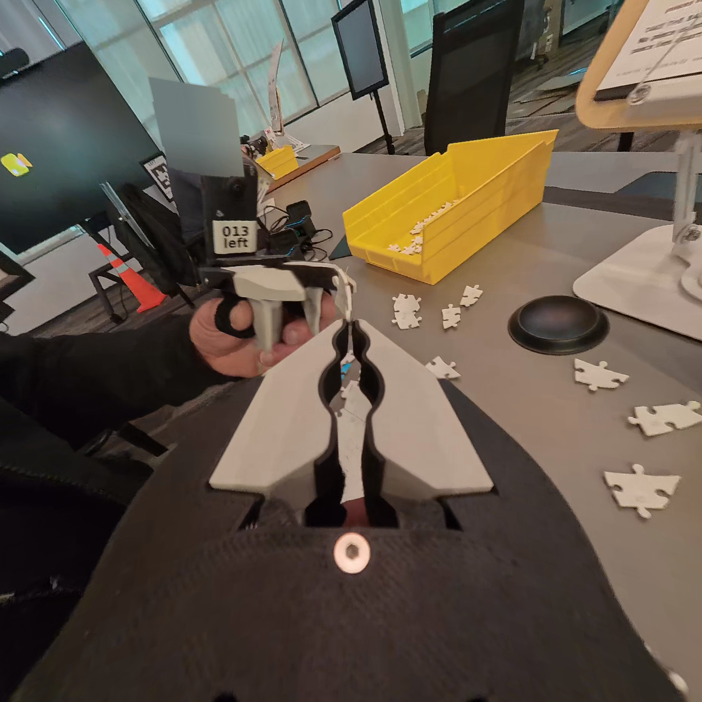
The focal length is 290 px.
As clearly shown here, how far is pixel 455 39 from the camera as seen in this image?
106.7cm

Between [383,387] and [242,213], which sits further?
[242,213]

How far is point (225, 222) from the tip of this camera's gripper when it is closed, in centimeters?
18.2

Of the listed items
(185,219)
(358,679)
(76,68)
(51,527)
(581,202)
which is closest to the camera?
(358,679)

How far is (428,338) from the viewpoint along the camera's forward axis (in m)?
0.385

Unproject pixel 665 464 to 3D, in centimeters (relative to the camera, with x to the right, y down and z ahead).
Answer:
(22.5, 8.1, 21.0)

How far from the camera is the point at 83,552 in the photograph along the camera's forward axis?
8.80 inches

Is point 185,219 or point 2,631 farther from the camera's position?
point 185,219

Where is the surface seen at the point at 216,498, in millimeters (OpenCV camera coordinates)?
(-28, 31, 61)

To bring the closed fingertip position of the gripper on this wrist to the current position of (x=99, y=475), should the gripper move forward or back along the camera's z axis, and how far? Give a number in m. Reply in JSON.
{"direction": "forward", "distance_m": 0.119}

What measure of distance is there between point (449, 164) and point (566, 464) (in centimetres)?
60.4

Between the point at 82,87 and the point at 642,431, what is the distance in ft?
12.980

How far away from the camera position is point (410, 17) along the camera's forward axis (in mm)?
4058

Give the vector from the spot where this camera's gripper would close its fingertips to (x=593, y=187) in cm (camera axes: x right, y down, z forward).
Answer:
(39.8, -25.3, 33.2)

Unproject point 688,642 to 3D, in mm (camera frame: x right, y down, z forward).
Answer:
(179, 155, 156)

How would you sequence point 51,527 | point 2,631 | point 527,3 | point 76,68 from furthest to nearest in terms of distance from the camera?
point 527,3
point 76,68
point 51,527
point 2,631

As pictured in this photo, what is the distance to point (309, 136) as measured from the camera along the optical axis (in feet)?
14.267

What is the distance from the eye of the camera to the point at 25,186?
256.7 centimetres

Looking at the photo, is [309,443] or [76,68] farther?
[76,68]

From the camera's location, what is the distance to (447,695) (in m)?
0.037

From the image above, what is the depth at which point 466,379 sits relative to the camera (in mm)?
320

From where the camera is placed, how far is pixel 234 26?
359.6 cm

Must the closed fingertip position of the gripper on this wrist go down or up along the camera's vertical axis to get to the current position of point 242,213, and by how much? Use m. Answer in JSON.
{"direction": "up", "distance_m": 0.107}

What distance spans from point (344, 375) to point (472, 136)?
3.860 ft

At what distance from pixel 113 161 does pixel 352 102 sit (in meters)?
3.367

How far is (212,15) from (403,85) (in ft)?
8.280

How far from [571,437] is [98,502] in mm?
405
